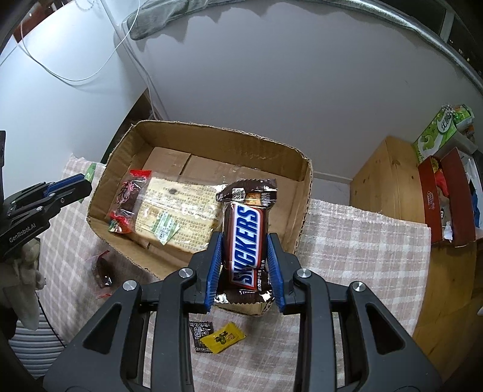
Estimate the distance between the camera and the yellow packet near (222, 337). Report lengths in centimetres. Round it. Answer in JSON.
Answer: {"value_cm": 17}
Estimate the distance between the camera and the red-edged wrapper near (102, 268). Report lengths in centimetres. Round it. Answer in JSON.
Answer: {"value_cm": 20}
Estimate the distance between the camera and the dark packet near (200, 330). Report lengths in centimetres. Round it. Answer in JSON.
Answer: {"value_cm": 17}
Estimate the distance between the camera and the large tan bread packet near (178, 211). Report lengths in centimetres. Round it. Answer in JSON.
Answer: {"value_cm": 20}
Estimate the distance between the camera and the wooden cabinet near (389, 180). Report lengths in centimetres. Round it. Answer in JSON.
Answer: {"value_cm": 50}
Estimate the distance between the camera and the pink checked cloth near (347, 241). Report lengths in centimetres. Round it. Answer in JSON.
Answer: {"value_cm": 20}
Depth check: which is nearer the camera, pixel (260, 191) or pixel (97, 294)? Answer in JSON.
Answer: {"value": "pixel (260, 191)"}
